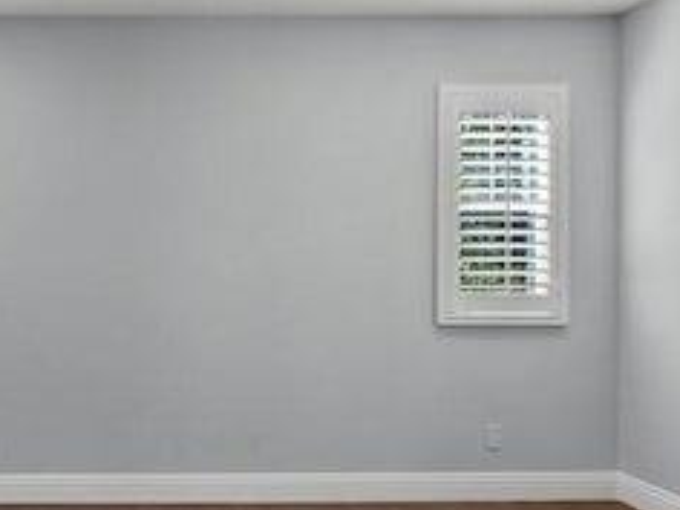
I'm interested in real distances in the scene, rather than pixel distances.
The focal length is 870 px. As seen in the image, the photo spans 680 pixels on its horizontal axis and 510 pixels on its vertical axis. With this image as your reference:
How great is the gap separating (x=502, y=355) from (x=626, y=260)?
2.81 ft

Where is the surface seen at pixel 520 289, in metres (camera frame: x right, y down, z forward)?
(0.95, 0.20, 5.16)

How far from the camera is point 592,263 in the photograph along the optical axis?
17.3 ft

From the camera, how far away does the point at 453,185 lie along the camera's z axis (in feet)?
16.6

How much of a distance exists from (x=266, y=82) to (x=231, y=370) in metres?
1.62

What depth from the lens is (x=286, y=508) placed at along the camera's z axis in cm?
473

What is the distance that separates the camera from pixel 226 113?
4.81m

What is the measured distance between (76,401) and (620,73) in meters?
3.55

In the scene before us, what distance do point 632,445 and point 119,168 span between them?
320cm

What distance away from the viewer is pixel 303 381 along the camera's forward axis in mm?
4874

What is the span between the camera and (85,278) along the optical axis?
463 centimetres

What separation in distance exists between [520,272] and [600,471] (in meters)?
1.21

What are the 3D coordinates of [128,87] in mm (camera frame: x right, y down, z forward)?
(-1185, -932, 4700)

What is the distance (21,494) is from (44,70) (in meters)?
2.36

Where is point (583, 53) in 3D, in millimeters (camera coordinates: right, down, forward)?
(1305, -1128, 5281)

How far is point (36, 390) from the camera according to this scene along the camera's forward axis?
456 centimetres

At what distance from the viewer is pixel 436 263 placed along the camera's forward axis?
5035 mm

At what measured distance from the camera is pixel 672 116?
15.9 ft
